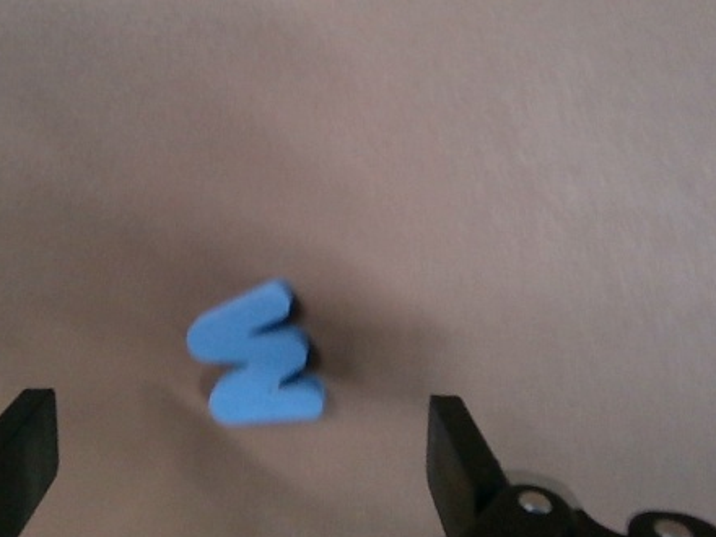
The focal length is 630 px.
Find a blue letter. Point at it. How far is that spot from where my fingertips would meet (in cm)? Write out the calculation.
Where the fingertips would meet: at (243, 426), depth ~ 16.4 cm
Blue letter: at (257, 355), depth ~ 17.4 cm
Forward = object depth - fingertip depth = 17.4 - 16.4 = 1.0 cm
Right of the fingertips ~ 0.3 cm
Down from the fingertips ~ -1.6 cm
Total distance = sqrt(forward**2 + right**2 + down**2) = sqrt(1.0**2 + 0.3**2 + (-1.6)**2) = 1.9 cm
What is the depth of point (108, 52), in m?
0.17
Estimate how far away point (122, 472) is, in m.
0.19
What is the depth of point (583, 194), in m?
0.16
